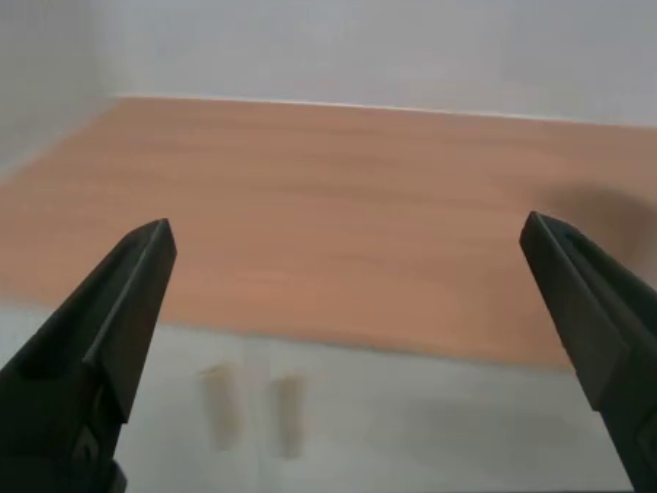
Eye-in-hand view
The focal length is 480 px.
> By how much does the camera's distance to the point at x=278, y=413 exceed its distance to the point at x=538, y=367? [inches] Leave out the unit.
4.9
> Tell me the distance from the viewpoint to the point at x=576, y=54. [inches] Leave out the unit.
33.3
> Tell me the distance between the camera and the point at x=374, y=82. [inches] Leave out the unit.
35.8
> Is the point at x=515, y=418 or is the point at x=70, y=179 the farther one from the camera?
point at x=70, y=179
> Work out how far the point at x=288, y=230 is from the camera's viewpoint. [inches] Leave out the unit.
22.8
> In three-dimensional space, how far apart are the point at x=538, y=367 and the point at x=576, y=54? [inches] Leave out the unit.
26.1
> Straight-line distance, the point at x=515, y=418 to the point at x=278, y=413? [inches] Leave out the unit.
10.4
